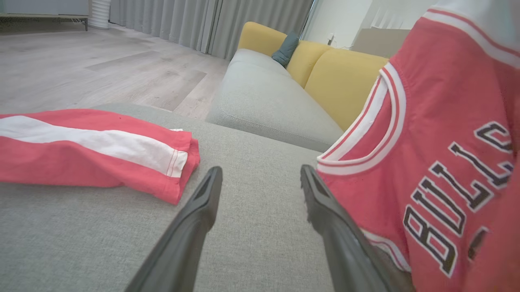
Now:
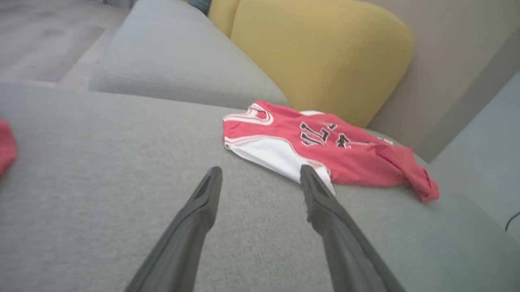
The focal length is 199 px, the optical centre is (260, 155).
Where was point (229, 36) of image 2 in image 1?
[304, 87]
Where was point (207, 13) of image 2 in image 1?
[286, 67]
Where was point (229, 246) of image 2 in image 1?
[316, 238]
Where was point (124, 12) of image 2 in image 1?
[221, 62]
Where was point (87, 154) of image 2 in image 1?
[233, 165]
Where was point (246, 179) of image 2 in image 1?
hidden
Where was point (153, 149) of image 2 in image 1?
[266, 169]
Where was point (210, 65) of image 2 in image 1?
[293, 113]
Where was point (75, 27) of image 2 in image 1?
[186, 71]
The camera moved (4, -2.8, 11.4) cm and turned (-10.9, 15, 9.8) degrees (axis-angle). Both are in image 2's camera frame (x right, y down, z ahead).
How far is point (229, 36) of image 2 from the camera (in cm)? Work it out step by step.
Same point in image 1: (304, 87)
Lens distortion: small
With the camera's turn undone = (304, 87) rotated by (10.9, -15, -9.8) degrees = (236, 40)
Shift in x = 236 - 229 = 7 px, too small to triangulate
Depth by eye ~ 143.0 cm
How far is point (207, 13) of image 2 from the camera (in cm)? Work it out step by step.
Same point in image 1: (286, 67)
Lens distortion: small
With the camera's turn undone = (286, 67) rotated by (10.9, -15, -9.8) degrees = (213, 17)
Shift in x = 213 - 207 = 6 px, too small to triangulate
Depth by eye ~ 193.4 cm
